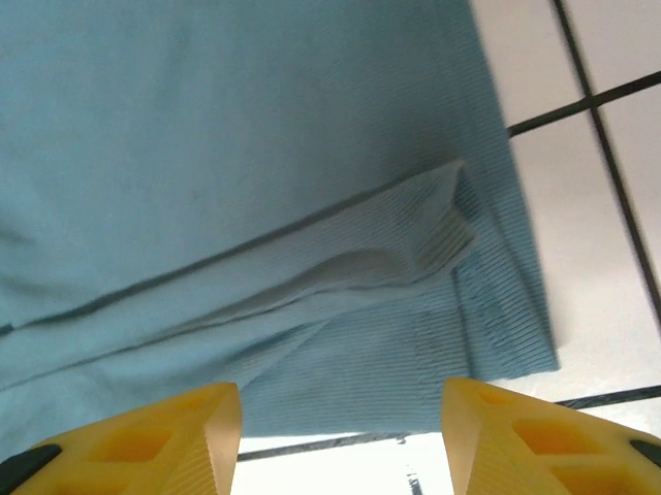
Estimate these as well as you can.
Point (x=69, y=223) lies at roughly 21.1 cm from the camera.
The 3D distance between point (x=163, y=223) and point (x=479, y=474) comes to 17.0 cm.
The camera sees point (x=143, y=113) at a depth of 19.2 cm.
Seen from the camera, of point (x=479, y=474) and point (x=221, y=293) the further one is point (x=221, y=293).
From the look of it, point (x=163, y=223) is 19.3 cm from the camera.
The distance from the camera to point (x=85, y=363) comes out to 21.5 cm.
Point (x=621, y=66) has a depth from the camera of 13.3 cm.
